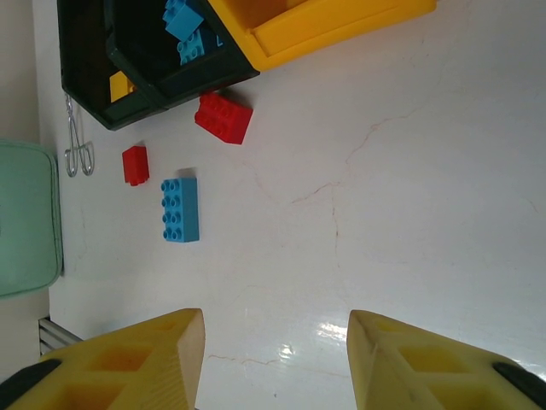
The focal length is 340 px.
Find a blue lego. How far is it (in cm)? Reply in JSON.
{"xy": [181, 217], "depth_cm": 32.8}
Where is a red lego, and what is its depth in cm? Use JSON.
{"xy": [223, 117], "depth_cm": 28.0}
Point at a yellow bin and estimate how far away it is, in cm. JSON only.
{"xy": [274, 32], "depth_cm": 21.2}
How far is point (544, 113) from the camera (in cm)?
16.0
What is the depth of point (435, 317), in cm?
19.6
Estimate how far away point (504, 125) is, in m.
0.171
